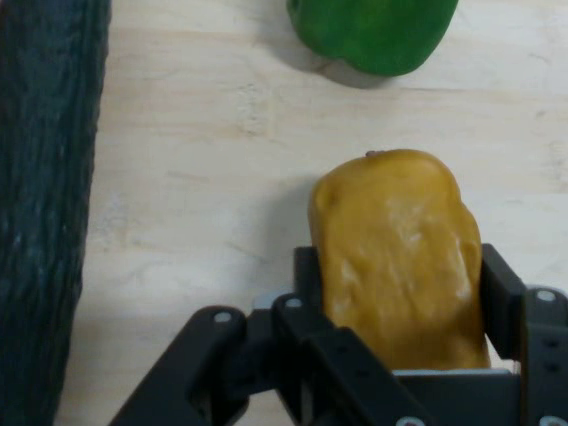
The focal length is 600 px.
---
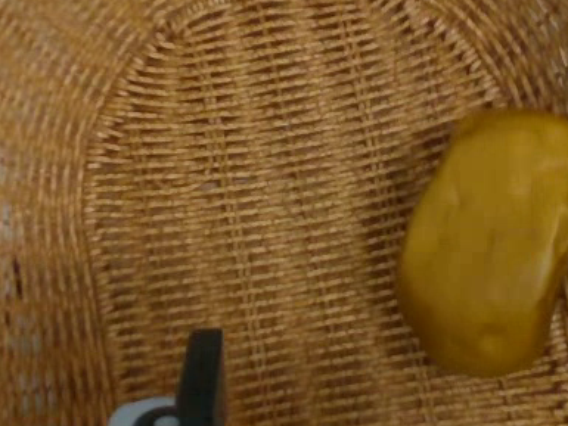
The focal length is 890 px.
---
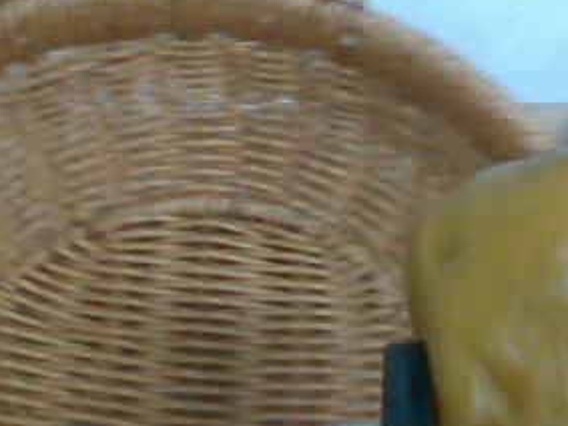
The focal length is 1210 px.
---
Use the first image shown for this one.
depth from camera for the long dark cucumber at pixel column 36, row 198 roughly 19.0 cm
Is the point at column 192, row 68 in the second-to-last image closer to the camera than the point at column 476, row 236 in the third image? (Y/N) N
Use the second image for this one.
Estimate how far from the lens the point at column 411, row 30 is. roughly 35.6 cm
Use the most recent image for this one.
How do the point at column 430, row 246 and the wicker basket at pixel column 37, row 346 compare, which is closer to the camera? the point at column 430, row 246
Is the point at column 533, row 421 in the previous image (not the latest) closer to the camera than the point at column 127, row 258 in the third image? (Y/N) Y
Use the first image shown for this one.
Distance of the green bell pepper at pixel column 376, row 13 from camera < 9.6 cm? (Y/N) N
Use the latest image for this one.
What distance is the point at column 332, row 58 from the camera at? roughly 37.1 cm
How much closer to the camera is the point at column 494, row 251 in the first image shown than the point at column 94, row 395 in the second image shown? 16.2 cm
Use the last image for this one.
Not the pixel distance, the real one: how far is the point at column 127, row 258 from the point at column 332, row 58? roughly 9.6 cm
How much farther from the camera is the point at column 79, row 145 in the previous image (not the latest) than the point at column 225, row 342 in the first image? 23.2 cm
